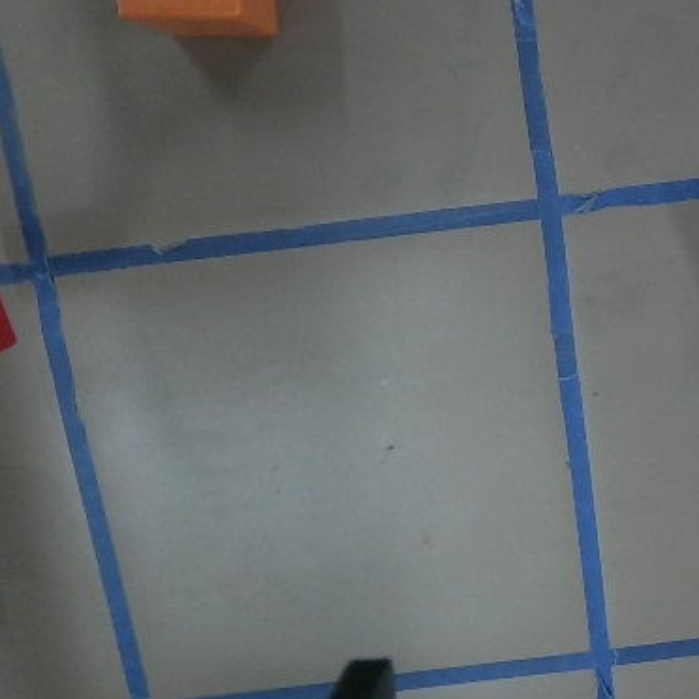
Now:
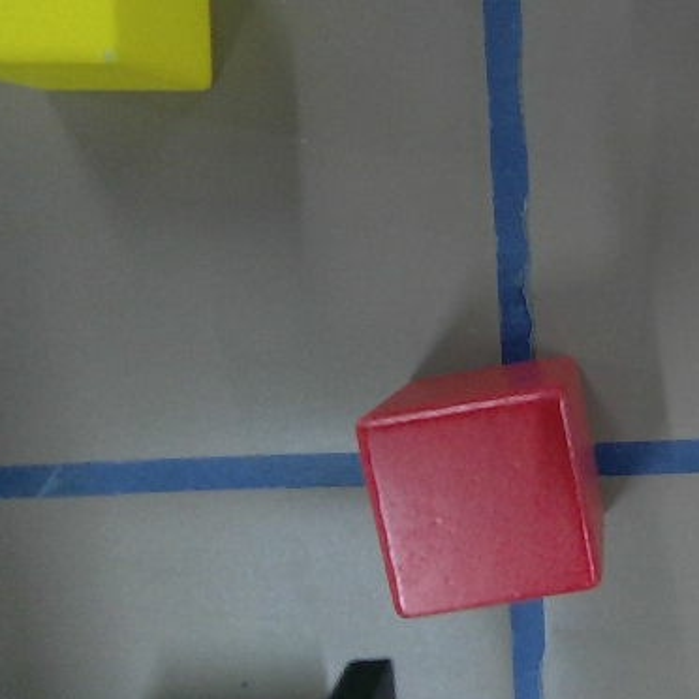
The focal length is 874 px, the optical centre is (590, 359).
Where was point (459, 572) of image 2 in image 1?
out of view
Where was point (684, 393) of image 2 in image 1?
[127, 218]
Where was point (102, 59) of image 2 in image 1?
out of view
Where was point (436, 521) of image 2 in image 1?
out of view
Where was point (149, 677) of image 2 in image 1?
out of view
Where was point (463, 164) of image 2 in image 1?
out of view
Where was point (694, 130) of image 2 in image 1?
[102, 62]
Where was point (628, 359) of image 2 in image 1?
[90, 201]
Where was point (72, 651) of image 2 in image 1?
out of view
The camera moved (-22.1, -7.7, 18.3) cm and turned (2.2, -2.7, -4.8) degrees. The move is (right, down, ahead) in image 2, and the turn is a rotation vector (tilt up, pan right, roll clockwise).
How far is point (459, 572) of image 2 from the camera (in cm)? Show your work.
Match in image 1: out of view, so can't triangulate
Estimated depth ≈ 20.1 cm
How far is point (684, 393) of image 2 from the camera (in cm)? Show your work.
Match in image 1: (127, 218)
Lens distortion: small
With the camera's turn undone = (127, 218) rotated by (-2.2, 2.7, 4.8) degrees = (193, 220)
Parallax in x = 193 - 684 = -491 px
Pixels from centre = 193 - 590 = -397 px
Depth = (focal length * move right - pixels from centre * move ahead) / parallax = (874 * (-22.1) - (-397) * 18.3) / (-491) = (-19315.4 - (-7265.1)) / (-491) = -12050.3 / (-491) = 24.5 cm
